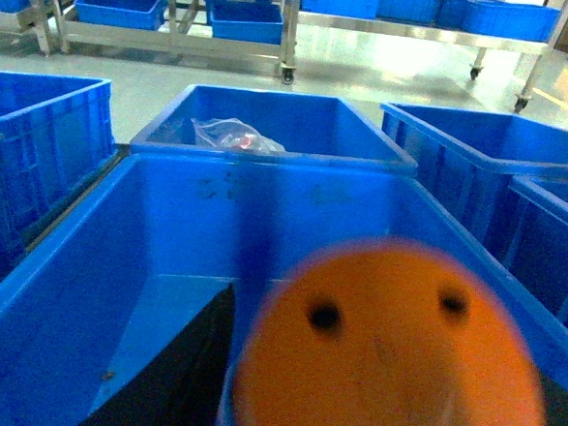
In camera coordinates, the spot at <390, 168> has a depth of 47.0 centimeters.
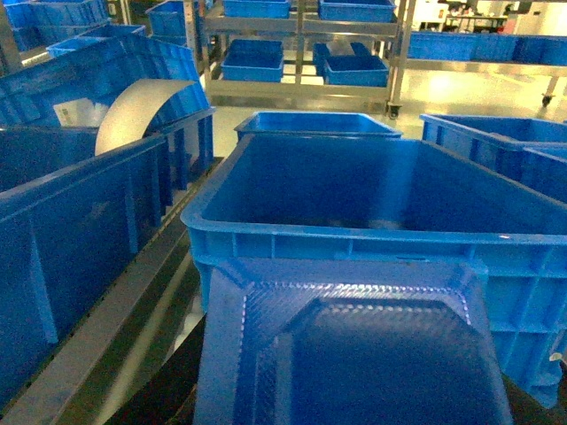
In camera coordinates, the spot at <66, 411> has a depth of 27.2 centimeters.
